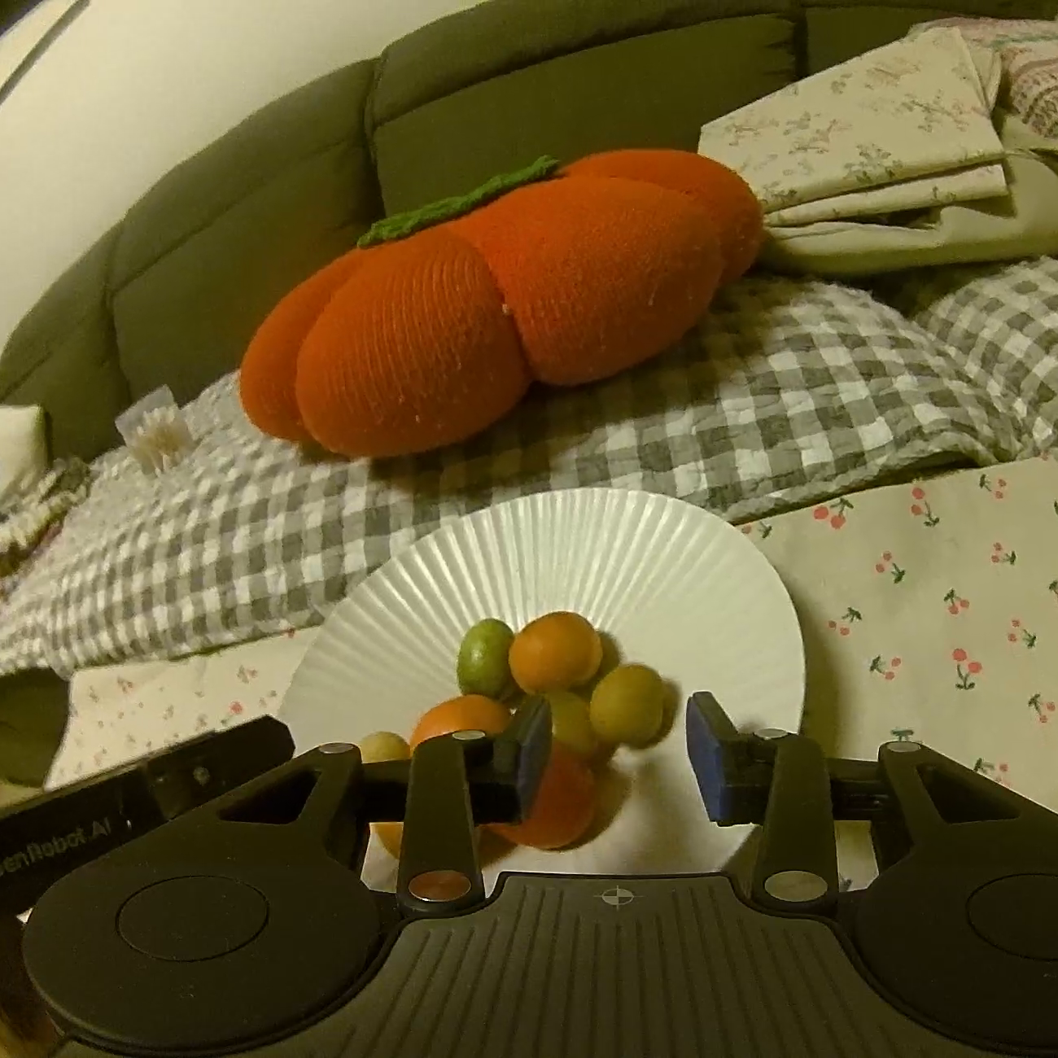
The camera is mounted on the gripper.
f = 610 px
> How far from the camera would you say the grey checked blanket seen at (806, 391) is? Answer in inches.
Around 11.5 in.
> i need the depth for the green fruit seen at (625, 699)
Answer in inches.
Looks like 7.9 in.
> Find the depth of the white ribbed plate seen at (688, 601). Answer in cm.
About 23.1 cm from the camera.
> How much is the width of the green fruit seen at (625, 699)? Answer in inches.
About 1.0 in, judging by the image.
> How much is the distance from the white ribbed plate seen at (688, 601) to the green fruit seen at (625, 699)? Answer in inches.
2.0 in or so.
